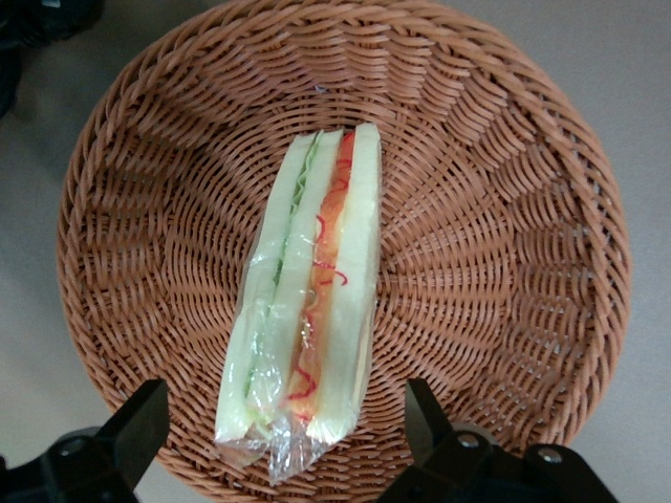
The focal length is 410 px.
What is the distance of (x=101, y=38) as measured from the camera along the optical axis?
245mm

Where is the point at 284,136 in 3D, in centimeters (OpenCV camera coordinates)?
(-3.1, -6.8, 23.1)

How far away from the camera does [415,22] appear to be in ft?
0.559

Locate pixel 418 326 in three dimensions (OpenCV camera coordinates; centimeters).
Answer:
(4.8, 4.1, 24.1)

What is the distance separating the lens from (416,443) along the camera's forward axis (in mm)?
131

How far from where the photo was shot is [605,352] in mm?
192

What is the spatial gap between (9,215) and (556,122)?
0.342 m

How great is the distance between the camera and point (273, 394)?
14.2 cm

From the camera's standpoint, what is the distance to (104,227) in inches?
8.96

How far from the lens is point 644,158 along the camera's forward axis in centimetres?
21.7

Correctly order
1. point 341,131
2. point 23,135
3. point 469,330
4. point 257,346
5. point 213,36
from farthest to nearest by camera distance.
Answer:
point 23,135
point 469,330
point 341,131
point 213,36
point 257,346

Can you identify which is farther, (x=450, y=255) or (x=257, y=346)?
(x=450, y=255)

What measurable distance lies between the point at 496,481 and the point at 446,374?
0.510ft

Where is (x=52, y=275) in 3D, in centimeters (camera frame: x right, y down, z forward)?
(-20.5, 1.3, 28.9)

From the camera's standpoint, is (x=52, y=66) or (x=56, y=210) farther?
(x=56, y=210)

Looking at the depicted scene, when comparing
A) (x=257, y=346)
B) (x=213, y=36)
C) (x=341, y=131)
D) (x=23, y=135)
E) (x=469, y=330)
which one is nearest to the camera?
(x=257, y=346)

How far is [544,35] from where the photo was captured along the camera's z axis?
0.210m

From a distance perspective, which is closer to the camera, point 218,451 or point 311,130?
point 311,130

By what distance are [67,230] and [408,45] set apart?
0.200 metres

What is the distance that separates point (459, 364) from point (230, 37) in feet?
0.706

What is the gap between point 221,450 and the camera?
0.258 metres

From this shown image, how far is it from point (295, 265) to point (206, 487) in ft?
0.561

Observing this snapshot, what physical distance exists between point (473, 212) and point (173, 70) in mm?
169
